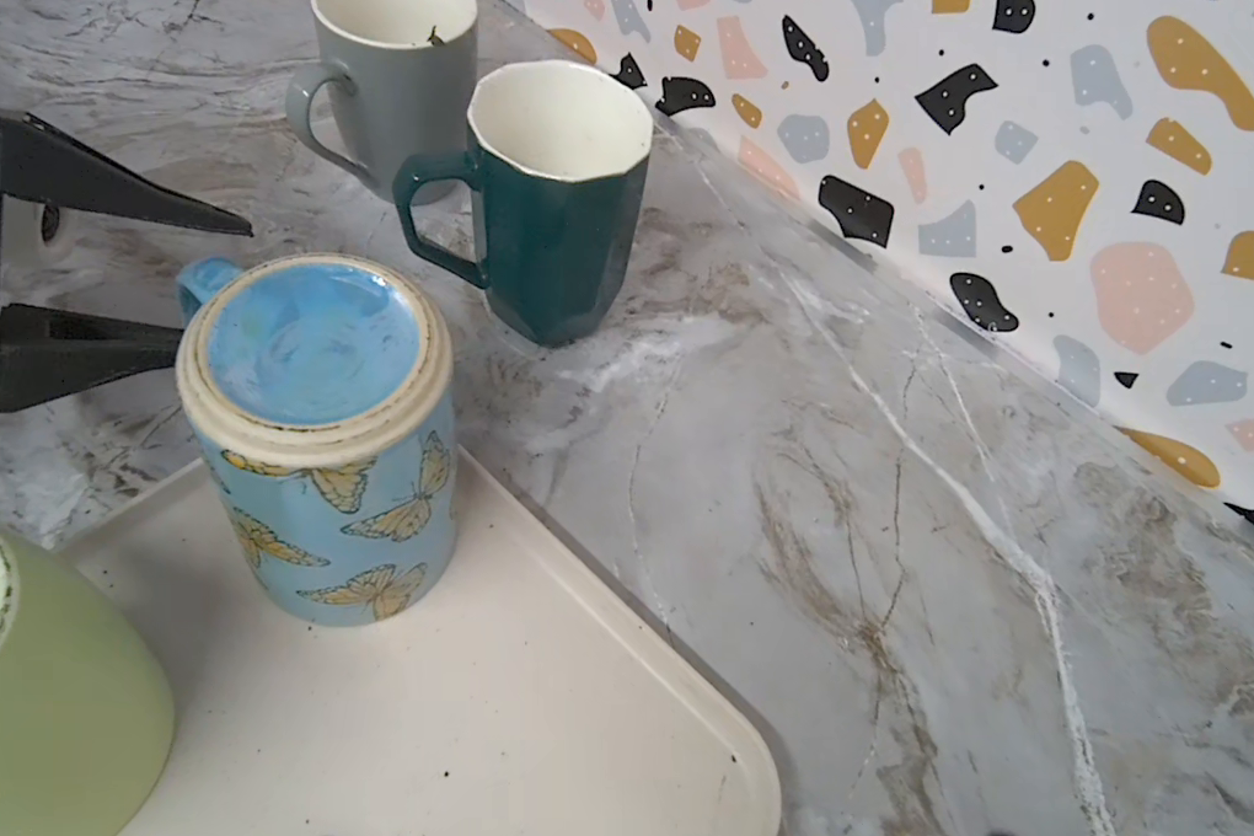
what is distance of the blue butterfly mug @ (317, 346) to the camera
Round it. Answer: 27cm
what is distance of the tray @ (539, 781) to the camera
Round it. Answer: 31cm
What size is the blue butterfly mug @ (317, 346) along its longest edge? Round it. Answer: 13cm
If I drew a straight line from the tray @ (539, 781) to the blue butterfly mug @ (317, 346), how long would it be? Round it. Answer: 17cm
